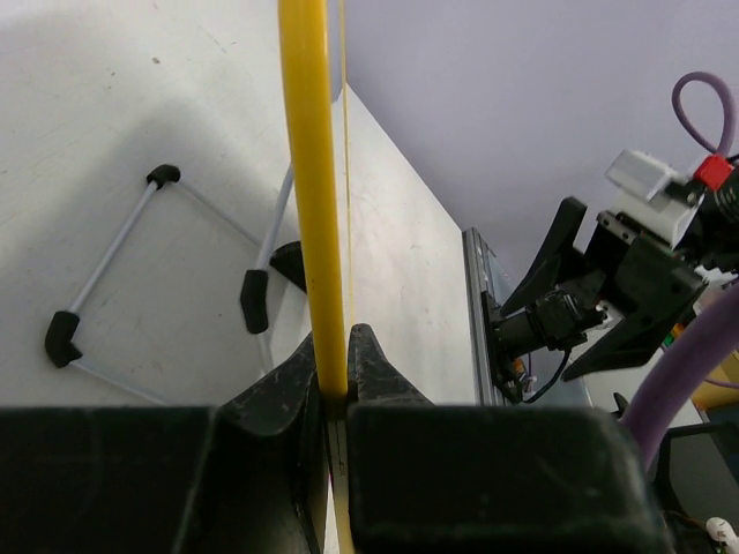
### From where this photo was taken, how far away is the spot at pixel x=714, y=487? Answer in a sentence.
Measured from the camera, the spot at pixel x=714, y=487 is 1838 millimeters away.

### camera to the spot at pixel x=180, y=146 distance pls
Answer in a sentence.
Relative to the camera, the spot at pixel x=180, y=146 sits at a depth of 333 millimeters.

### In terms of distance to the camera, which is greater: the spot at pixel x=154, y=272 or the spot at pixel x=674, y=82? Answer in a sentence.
Of the two, the spot at pixel x=154, y=272 and the spot at pixel x=674, y=82, the farther is the spot at pixel x=674, y=82.

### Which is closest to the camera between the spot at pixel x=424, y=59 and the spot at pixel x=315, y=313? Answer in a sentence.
Of the spot at pixel x=424, y=59 and the spot at pixel x=315, y=313, the one in front from the camera's view is the spot at pixel x=315, y=313.

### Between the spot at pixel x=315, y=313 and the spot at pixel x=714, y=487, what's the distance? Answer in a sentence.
The distance separating the spot at pixel x=315, y=313 and the spot at pixel x=714, y=487 is roughly 2428 millimeters.

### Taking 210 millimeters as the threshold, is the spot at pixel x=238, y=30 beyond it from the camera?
Yes

